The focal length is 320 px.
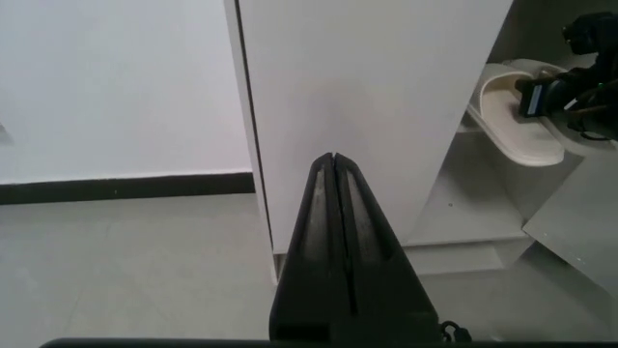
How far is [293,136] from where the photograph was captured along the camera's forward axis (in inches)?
13.27

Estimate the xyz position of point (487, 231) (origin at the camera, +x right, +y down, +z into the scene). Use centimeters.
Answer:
(30.9, 8.9, 51.9)

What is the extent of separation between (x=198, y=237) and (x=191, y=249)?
3.0 cm

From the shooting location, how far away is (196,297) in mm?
590

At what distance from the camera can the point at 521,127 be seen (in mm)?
371

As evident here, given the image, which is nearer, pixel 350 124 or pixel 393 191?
pixel 350 124

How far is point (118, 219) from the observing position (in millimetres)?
692

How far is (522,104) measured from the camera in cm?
36.7

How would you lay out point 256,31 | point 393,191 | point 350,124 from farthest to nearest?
point 393,191 > point 350,124 > point 256,31

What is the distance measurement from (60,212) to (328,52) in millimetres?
742

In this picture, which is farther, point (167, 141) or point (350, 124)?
point (167, 141)

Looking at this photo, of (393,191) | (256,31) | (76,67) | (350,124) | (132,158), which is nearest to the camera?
(256,31)

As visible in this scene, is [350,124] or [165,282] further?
[165,282]

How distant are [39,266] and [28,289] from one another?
0.05 metres

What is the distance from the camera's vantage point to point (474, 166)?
602 mm

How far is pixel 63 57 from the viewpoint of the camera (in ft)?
1.67

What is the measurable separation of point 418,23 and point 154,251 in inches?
24.74

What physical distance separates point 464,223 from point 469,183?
9.2 cm

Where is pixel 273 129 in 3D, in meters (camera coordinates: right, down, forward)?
(-0.032, -0.052, 0.328)

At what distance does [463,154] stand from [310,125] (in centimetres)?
42.8

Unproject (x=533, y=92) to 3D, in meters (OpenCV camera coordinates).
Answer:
(0.265, -0.100, 0.353)

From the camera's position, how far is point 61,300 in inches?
22.97

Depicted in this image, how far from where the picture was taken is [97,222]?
686 millimetres
